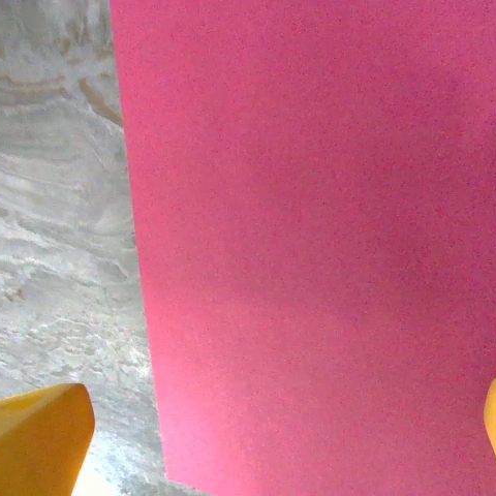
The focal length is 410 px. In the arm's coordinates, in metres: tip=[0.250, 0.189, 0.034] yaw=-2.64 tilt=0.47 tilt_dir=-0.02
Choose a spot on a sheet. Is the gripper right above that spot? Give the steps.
Sheet: at (367, 238)
Where the gripper would land: (320, 360)
Offset right in the picture ≈ 0.013 m
Offset up in the picture ≈ 0.035 m
Picture right, in the arm's axes = (cos(yaw), sin(yaw)) = (cos(-2.64), sin(-2.64)) = (-0.877, -0.481)
Picture up, in the arm's axes = (-sin(yaw), cos(yaw)) = (0.481, -0.877)
Move = offset right · picture right + offset up · picture up = 0.013 · (-0.877, -0.481) + 0.035 · (0.481, -0.877) = (0.005, -0.037) m
Goal = tip + move = (0.250, 0.189) + (0.005, -0.037) = (0.255, 0.152) m
Length of the move = √(0.005² + (-0.037)²) = 0.037 m
Lined up (within 0.02 m)? 0.037 ≥ 0.02, so no
